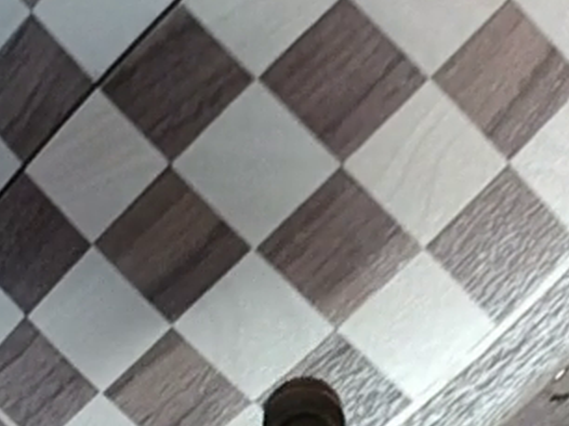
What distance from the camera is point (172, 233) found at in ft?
0.522

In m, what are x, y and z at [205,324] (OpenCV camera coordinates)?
(-0.021, 0.029, 0.162)

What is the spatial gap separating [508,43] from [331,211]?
0.203ft

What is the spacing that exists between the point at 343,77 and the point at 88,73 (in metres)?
0.066

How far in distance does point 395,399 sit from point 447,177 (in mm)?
61

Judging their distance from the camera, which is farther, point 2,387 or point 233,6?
point 2,387

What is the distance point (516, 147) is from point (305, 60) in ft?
0.189

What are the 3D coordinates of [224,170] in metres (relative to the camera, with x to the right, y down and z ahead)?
(-0.015, -0.011, 0.156)

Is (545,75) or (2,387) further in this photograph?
(2,387)

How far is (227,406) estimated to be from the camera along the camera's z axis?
0.166m

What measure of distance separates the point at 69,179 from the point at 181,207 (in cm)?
3.1

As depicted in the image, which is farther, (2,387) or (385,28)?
(2,387)

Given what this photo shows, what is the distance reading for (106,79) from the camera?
154mm

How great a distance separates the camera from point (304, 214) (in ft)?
0.514

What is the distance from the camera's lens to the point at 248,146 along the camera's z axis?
155 mm

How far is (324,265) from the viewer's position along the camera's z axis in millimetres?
158

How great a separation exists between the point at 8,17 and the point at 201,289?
0.090 m

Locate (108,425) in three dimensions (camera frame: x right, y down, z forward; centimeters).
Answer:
(-5.0, 6.1, 16.9)

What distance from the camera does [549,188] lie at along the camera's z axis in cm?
15.2

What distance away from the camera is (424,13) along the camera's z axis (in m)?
0.147

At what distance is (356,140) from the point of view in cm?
15.3
